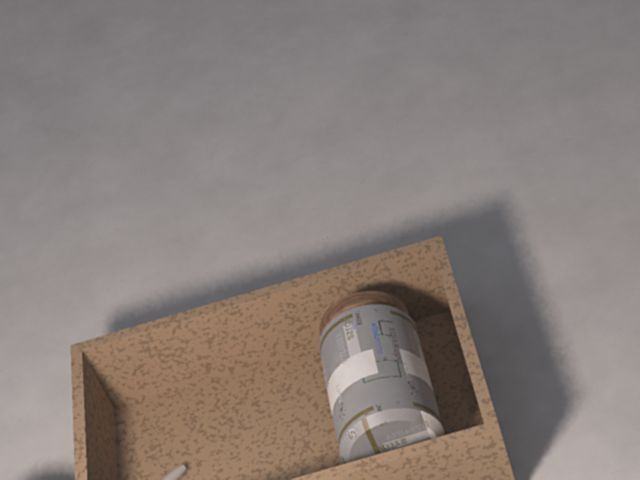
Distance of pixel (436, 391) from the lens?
120 centimetres
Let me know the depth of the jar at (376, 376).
112 centimetres
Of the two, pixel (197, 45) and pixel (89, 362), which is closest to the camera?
Pixel (89, 362)
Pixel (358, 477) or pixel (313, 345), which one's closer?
Pixel (358, 477)
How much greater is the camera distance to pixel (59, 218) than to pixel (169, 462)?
25 centimetres
